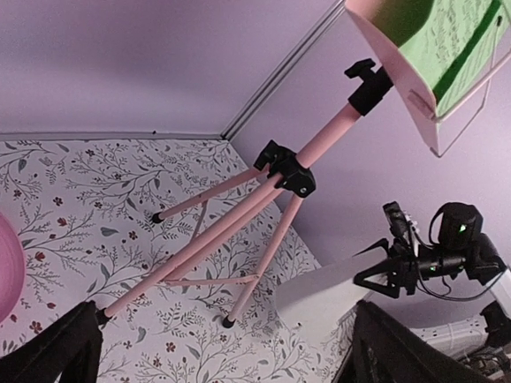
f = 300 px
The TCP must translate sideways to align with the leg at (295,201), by 0.076 metres right.
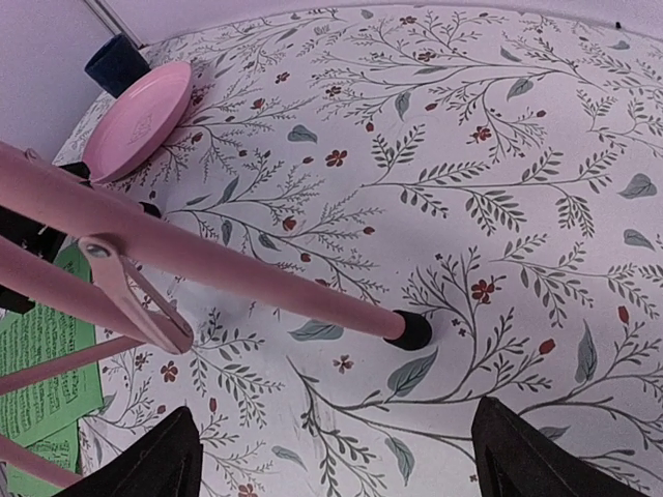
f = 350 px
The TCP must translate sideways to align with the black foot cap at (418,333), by 0.043 metres right.
